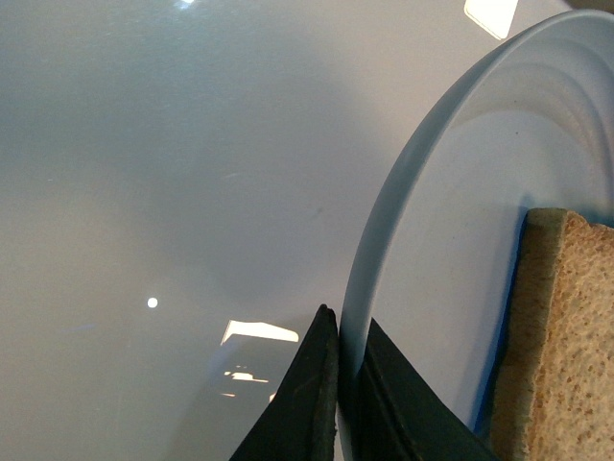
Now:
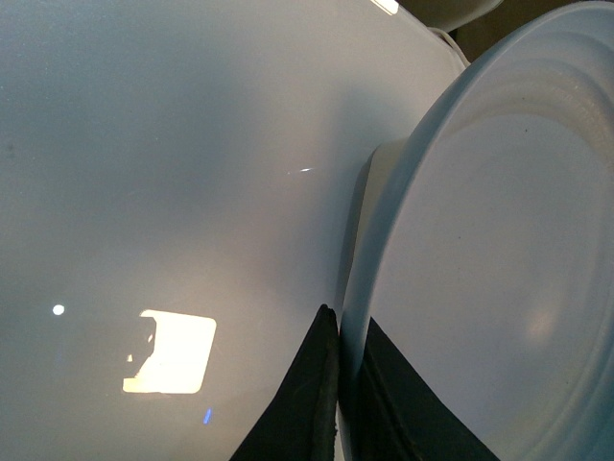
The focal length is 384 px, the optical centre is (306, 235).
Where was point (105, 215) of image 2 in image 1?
hidden
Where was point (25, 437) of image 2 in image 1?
out of view
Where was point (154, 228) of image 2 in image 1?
hidden
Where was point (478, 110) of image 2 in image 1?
moved
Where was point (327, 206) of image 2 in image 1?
hidden
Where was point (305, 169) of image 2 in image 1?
hidden
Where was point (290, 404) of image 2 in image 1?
on the gripper
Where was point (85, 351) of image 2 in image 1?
hidden
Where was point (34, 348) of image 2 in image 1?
hidden
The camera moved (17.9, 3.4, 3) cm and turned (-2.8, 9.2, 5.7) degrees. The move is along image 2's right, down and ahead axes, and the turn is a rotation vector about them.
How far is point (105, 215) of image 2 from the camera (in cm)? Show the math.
In image 1: hidden, so can't triangulate
Estimated depth: about 32.5 cm
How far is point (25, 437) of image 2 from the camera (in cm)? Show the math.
In image 1: out of view, so can't triangulate
Estimated depth: about 29.1 cm
